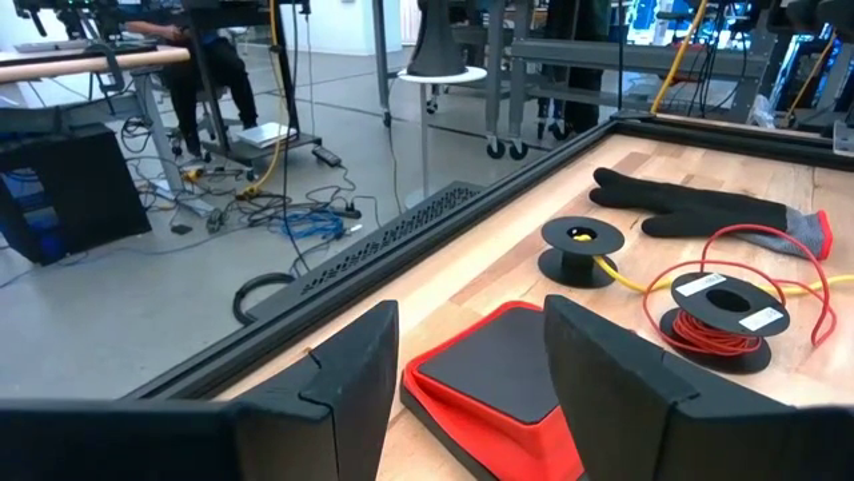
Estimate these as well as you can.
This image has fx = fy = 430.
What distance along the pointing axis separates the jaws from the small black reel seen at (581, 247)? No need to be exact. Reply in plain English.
The forward offset of the small black reel seen at (581, 247) from the gripper's fingertips along the gripper's pointing direction is 9 in.
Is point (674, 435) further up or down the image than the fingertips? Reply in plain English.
In the image, point (674, 435) appears further down.
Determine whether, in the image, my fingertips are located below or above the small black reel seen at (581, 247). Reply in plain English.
The fingertips appear below the small black reel seen at (581, 247) in the image.
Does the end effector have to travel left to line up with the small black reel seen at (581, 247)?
No.
